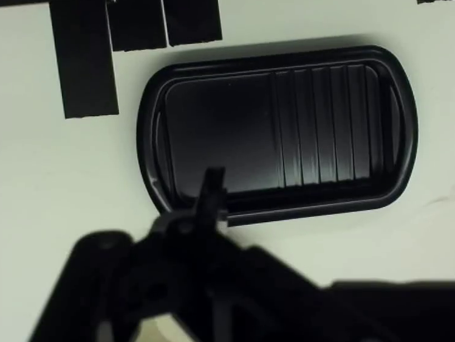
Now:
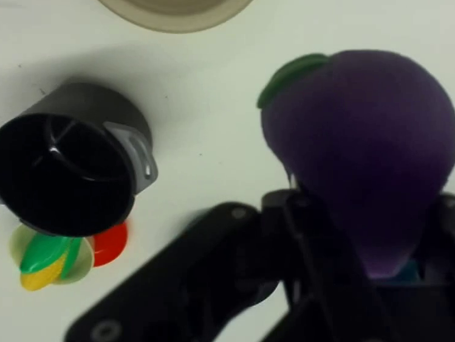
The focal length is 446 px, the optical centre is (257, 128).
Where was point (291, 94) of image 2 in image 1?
moved
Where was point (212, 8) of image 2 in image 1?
out of view
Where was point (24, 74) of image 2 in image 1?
out of view
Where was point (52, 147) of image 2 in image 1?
out of view
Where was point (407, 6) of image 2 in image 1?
out of view
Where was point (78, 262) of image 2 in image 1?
out of view
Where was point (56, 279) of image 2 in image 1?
out of view
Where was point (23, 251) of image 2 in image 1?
out of view
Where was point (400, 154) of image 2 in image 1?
moved
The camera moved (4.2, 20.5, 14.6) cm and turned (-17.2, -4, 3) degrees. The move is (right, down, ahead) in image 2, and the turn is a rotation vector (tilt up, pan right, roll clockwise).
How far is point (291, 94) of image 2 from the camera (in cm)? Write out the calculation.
In image 1: it moved, so can't triangulate
Depth by eye: about 14.9 cm
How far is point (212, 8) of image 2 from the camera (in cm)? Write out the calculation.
In image 1: out of view, so can't triangulate
Depth by eye: about 34.1 cm
